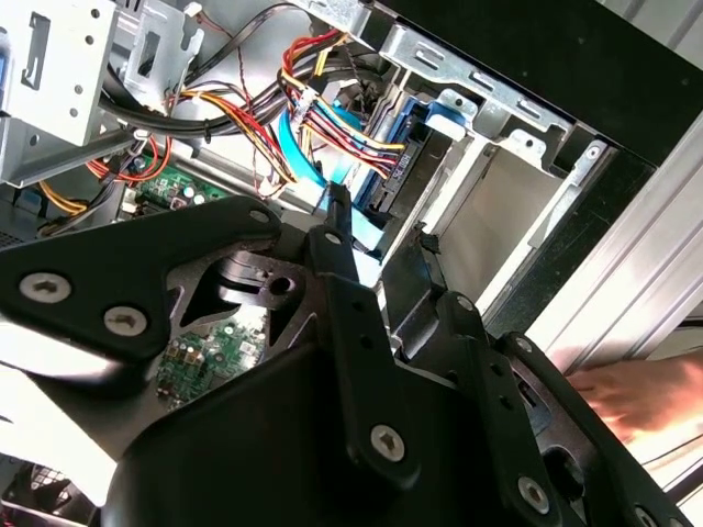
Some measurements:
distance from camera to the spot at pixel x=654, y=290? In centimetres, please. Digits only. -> 40.3
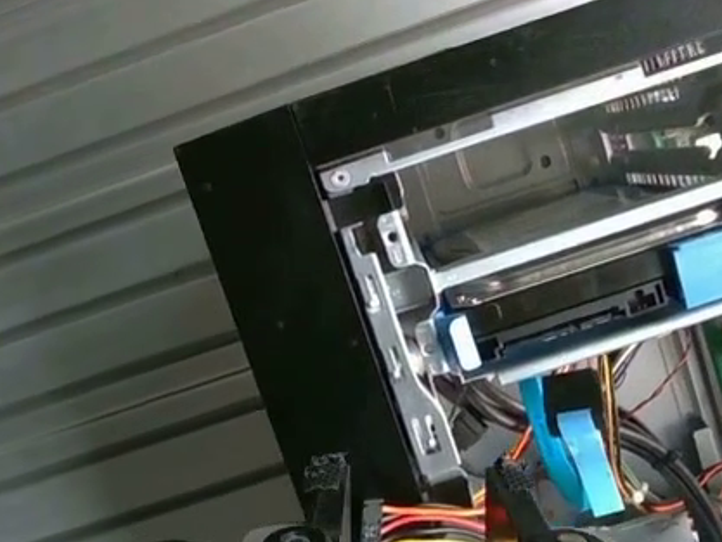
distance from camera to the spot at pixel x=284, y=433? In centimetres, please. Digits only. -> 20.0
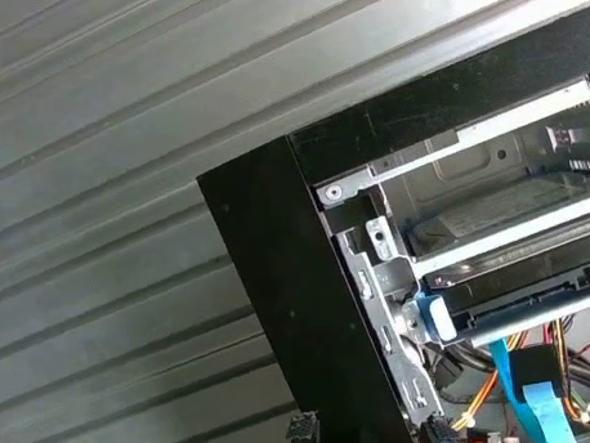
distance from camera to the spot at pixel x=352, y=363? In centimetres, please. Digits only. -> 17.8
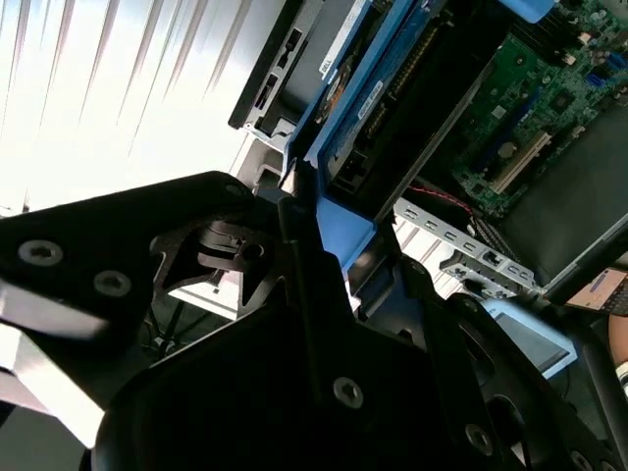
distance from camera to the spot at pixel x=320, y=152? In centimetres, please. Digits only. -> 15.9
